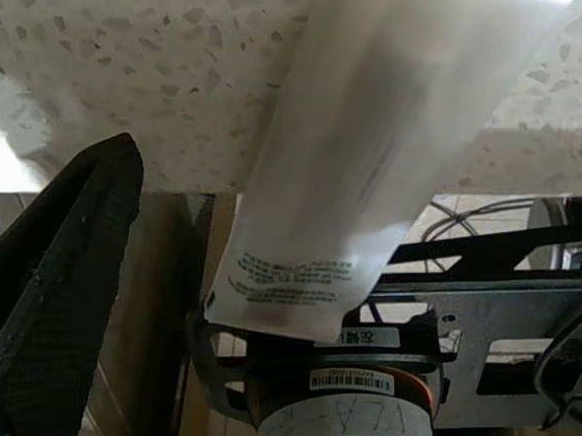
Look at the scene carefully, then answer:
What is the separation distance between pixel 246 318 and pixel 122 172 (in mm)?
60

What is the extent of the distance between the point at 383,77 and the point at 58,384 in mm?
69

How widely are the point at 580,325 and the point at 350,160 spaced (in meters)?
0.222

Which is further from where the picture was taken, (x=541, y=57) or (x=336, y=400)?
(x=336, y=400)

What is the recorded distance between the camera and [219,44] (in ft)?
0.379

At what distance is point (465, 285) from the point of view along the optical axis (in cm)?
29.0

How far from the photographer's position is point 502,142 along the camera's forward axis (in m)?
0.131

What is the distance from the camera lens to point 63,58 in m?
0.119

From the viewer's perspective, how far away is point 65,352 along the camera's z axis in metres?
0.089

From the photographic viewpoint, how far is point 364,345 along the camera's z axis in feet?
0.983

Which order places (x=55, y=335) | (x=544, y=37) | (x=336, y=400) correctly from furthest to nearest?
(x=336, y=400) > (x=544, y=37) > (x=55, y=335)

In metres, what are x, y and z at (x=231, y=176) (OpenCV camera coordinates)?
(-0.012, -0.009, 0.140)

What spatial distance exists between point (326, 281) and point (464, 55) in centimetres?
6.3

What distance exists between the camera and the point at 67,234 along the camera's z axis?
9.4 cm

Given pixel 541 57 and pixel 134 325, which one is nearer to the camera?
pixel 541 57

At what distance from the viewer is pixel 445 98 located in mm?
115

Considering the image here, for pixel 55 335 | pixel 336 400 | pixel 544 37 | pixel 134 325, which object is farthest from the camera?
pixel 134 325

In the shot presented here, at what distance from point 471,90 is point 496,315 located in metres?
0.209

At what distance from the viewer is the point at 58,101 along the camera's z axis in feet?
0.413

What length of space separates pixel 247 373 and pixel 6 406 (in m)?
0.256

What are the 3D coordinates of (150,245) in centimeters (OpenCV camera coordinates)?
(-21.6, 4.3, 104.7)

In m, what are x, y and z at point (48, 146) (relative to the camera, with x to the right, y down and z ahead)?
(-0.048, -0.014, 0.134)
